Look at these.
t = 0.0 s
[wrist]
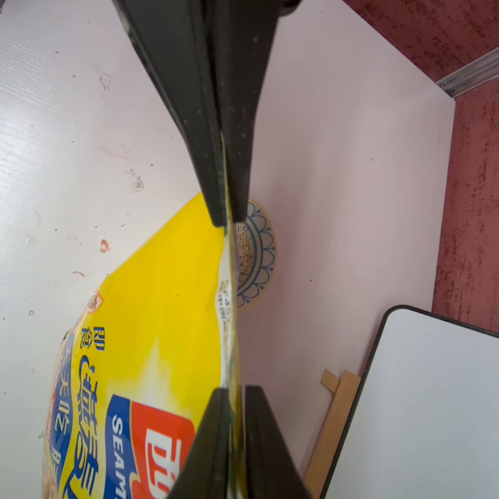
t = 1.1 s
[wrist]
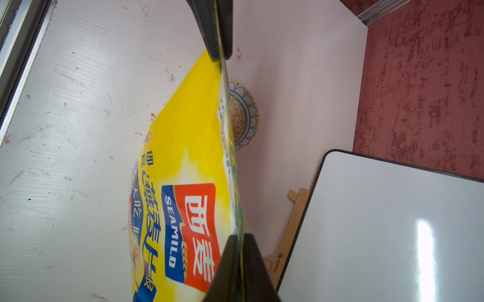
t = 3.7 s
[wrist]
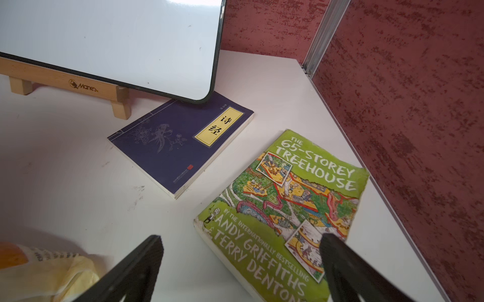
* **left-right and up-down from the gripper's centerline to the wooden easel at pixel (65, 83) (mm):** left: 227 and up: 60
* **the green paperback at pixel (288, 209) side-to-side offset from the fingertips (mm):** right: 54
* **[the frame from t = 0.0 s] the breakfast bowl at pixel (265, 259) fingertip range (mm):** 230
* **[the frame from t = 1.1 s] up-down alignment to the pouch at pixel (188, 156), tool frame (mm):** up: 24
